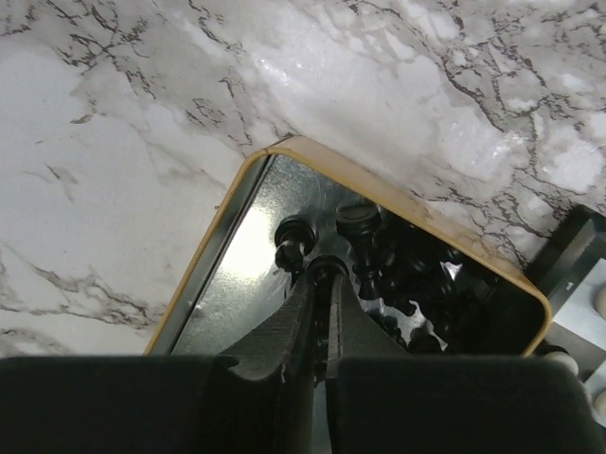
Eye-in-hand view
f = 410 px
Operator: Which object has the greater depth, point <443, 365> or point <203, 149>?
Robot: Point <203, 149>
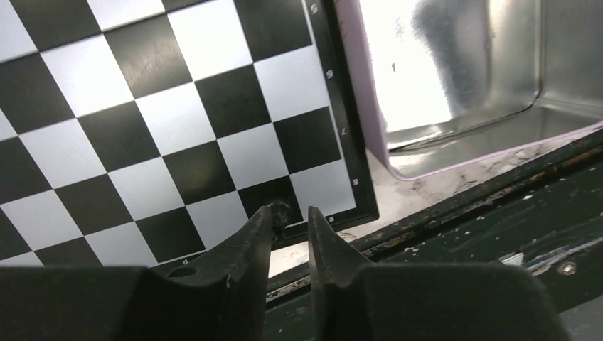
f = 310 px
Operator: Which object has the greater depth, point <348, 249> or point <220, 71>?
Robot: Point <220, 71>
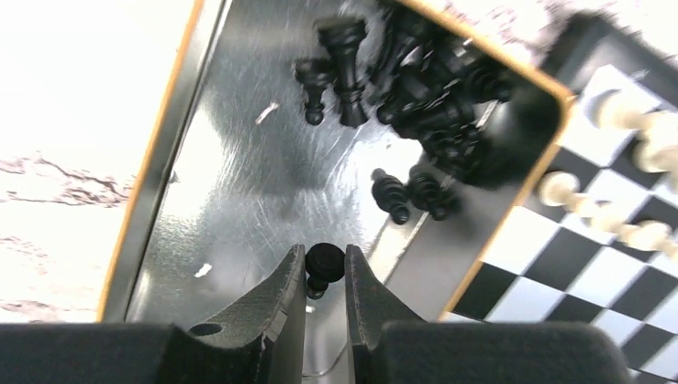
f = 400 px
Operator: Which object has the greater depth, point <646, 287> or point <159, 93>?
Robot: Point <646, 287>
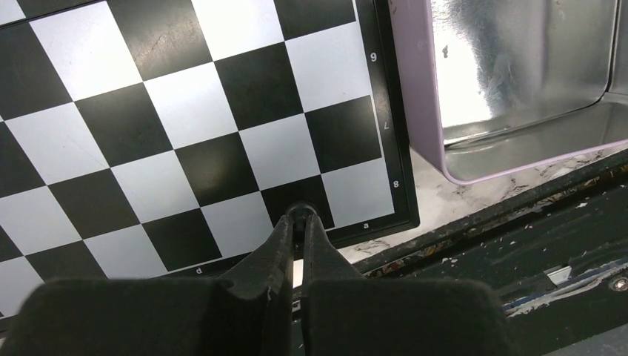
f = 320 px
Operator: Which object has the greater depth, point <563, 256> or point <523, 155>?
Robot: Point <563, 256>
